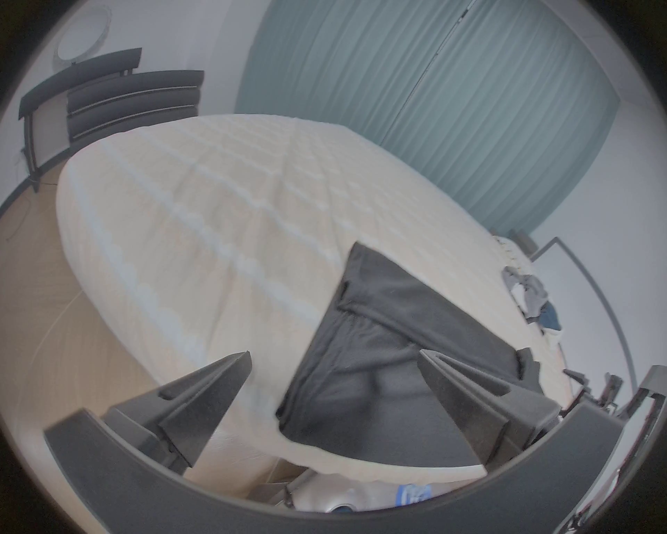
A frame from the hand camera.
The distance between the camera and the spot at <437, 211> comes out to 22.8 inches.
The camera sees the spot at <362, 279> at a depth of 7.4 inches.
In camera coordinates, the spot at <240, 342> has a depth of 4.3 inches.
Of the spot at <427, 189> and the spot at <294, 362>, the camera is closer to the spot at <294, 362>.
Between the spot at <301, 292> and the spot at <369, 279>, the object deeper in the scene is the spot at <369, 279>.
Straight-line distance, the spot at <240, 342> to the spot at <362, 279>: 5.1 inches.
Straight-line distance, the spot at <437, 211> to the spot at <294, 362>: 26.3 inches.
